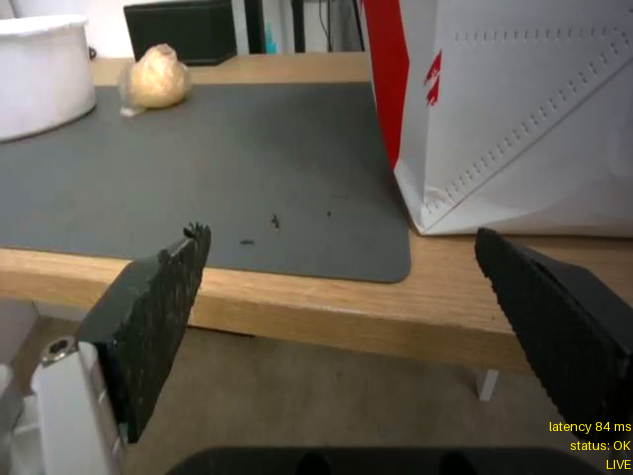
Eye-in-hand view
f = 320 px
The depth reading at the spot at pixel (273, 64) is 27.3 in.
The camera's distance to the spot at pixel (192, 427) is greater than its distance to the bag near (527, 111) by 33.9 in.
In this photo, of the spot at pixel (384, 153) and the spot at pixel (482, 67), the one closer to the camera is the spot at pixel (482, 67).
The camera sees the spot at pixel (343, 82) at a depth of 21.9 in.
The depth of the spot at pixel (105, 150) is 15.6 in.
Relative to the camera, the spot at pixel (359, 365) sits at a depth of 46.9 in.
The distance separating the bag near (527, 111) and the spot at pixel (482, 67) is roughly 1.5 in.
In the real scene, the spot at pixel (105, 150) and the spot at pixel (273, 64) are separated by 15.6 in, point to point.
